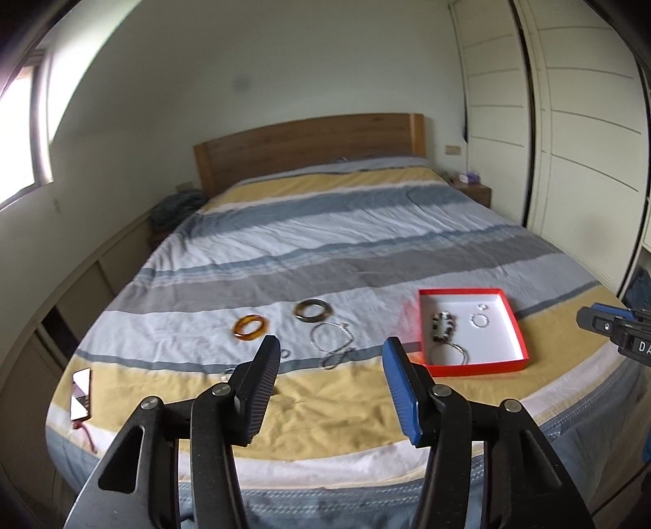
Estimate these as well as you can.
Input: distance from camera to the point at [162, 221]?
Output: 1.60 metres
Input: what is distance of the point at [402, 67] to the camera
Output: 1.45 metres
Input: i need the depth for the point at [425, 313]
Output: 0.51 metres
